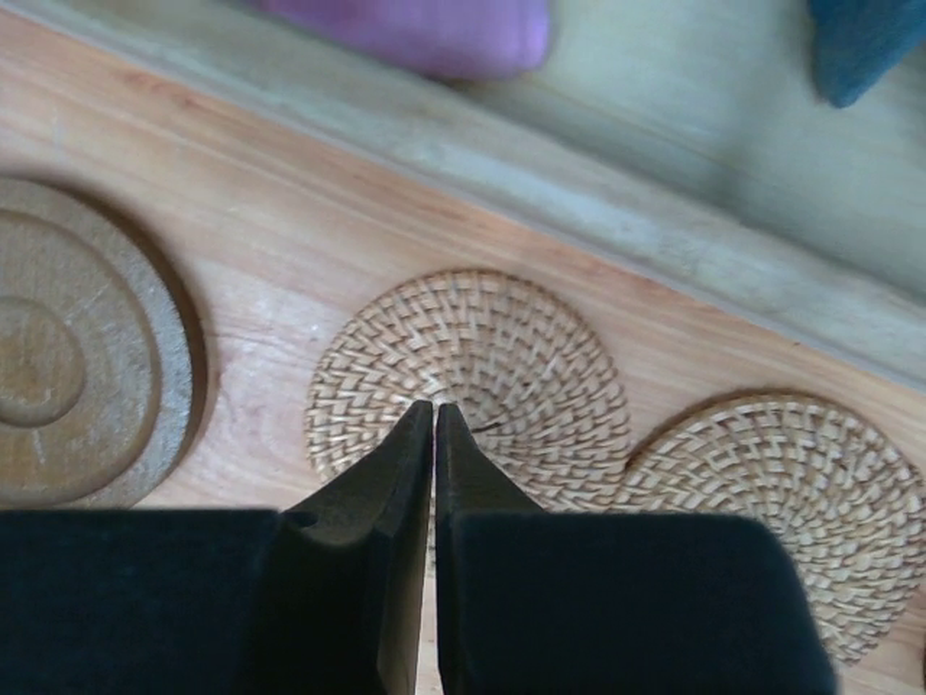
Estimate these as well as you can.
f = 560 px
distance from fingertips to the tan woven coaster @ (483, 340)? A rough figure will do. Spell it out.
Three centimetres.
